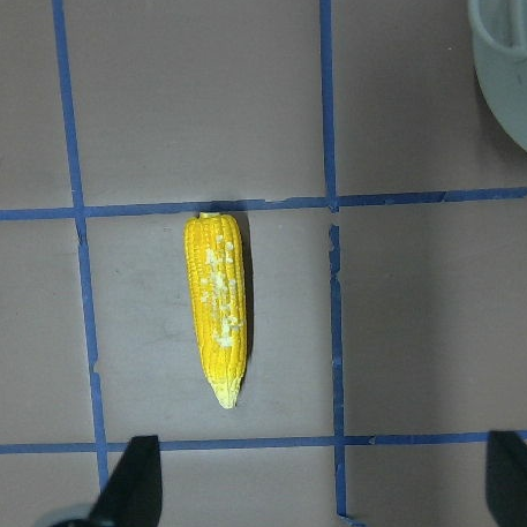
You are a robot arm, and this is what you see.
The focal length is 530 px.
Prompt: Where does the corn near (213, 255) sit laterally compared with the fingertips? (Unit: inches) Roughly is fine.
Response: 3in left

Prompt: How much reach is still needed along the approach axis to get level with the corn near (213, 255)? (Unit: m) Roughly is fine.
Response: ~0.30m

